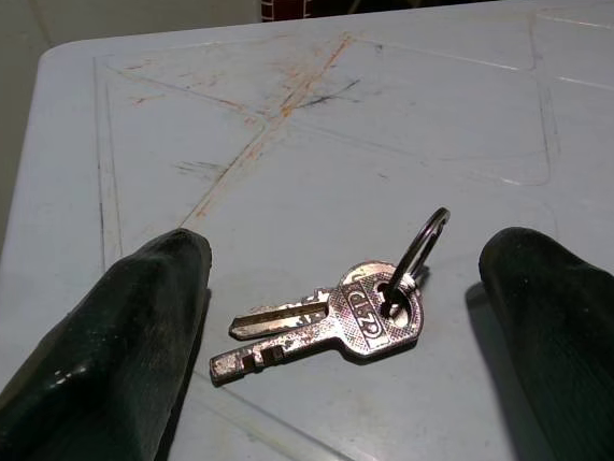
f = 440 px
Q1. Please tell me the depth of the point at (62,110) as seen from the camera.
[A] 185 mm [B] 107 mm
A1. A

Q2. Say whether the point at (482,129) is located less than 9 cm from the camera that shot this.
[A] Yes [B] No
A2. B

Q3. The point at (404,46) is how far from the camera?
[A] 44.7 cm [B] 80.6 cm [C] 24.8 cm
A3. C

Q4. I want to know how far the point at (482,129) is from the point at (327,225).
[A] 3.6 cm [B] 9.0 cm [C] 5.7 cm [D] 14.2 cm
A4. B

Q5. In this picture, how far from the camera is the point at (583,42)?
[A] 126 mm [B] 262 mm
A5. B

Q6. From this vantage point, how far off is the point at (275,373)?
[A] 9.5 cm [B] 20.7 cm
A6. A

